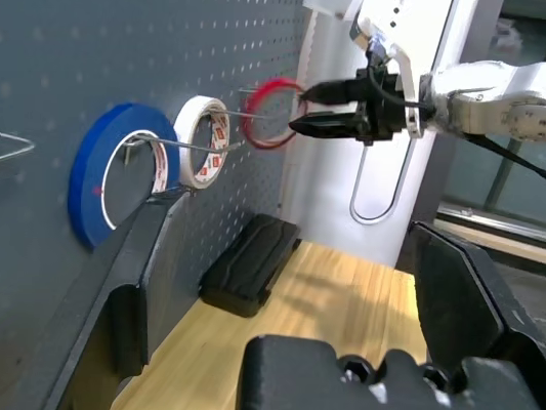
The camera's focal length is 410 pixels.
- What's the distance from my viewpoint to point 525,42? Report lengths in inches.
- 69.3 inches from the camera.
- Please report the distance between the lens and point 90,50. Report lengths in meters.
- 0.260 meters, roughly.
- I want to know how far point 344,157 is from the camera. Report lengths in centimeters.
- I'd say 91.4 centimeters.
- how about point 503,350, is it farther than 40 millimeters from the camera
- yep
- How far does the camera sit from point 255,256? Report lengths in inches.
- Its depth is about 21.9 inches.
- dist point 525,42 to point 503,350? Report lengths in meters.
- I'd say 2.129 meters.
